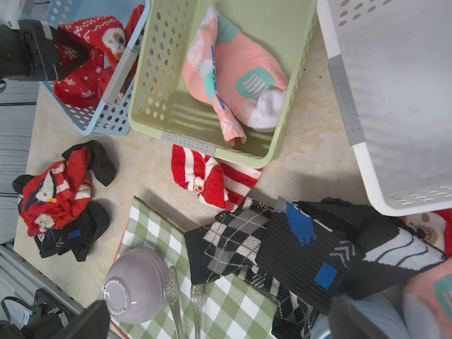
(1) How far away is the white basket at [426, 83] from the hand's fingertips?
Solution: 30.1 cm.
